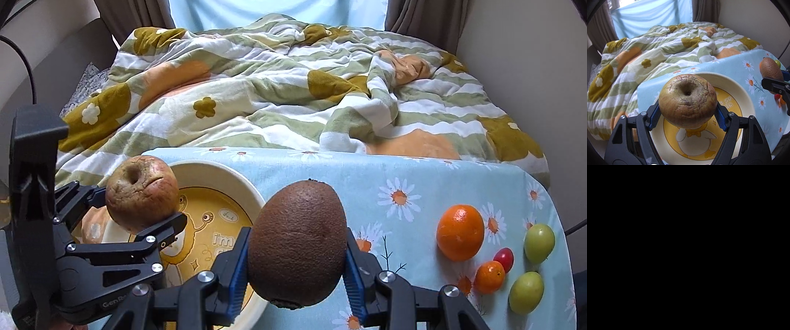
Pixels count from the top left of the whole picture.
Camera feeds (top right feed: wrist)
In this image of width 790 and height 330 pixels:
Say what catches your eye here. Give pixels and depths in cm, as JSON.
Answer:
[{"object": "wrinkled brownish apple", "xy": [688, 100], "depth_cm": 7.6}]

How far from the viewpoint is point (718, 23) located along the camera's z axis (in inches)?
43.25

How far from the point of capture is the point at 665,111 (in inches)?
2.97

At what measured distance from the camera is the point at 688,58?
0.49 m

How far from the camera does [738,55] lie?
0.827 ft

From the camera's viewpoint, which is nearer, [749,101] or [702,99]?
[702,99]

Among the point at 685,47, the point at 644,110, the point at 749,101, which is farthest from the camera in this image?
the point at 685,47

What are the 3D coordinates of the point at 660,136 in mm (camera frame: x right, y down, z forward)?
(-48, 104, 103)

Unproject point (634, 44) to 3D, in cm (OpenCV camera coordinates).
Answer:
(-42.6, -26.4, 46.9)

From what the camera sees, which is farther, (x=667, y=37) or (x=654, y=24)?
(x=654, y=24)

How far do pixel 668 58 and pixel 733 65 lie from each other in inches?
15.97

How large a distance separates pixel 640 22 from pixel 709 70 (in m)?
1.30

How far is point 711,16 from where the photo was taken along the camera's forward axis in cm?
103.7

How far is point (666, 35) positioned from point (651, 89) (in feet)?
2.53

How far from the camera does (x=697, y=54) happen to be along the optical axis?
46.5 cm

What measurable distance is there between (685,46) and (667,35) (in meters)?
0.36

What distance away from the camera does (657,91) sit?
0.18 m

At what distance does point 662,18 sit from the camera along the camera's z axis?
0.94 m
